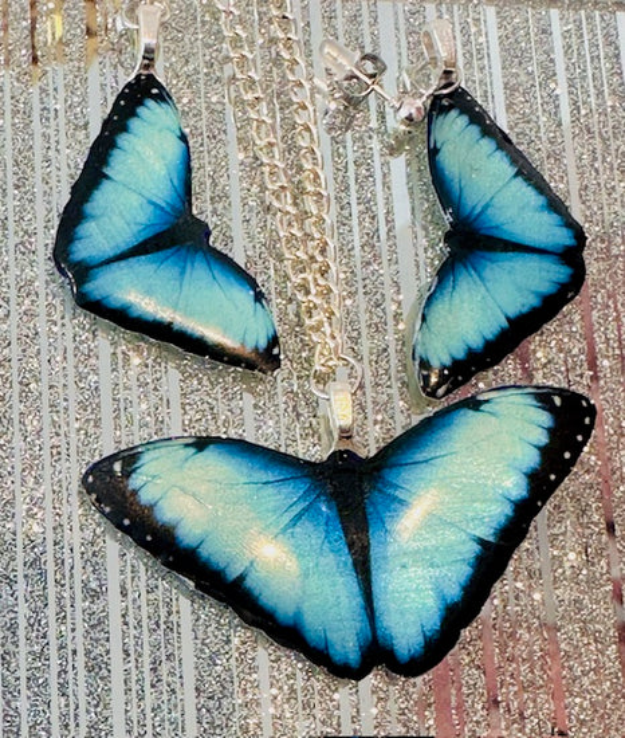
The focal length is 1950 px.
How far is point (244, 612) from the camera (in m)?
0.157
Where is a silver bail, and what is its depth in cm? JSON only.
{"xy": [341, 409], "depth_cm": 16.4}
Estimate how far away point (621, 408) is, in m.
0.175
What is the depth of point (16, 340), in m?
0.166
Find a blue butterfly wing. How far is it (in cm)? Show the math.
Position in the image: (488, 248)
Edges: (475, 101), (486, 366)
Size in the image = √((486 - 475)² + (366 - 101)²) = 265 px
True size ≈ 2.3 cm
Distance from the camera = focal length · true size / size in the image = 1950 · 2.3 / 265 = 16.9 cm
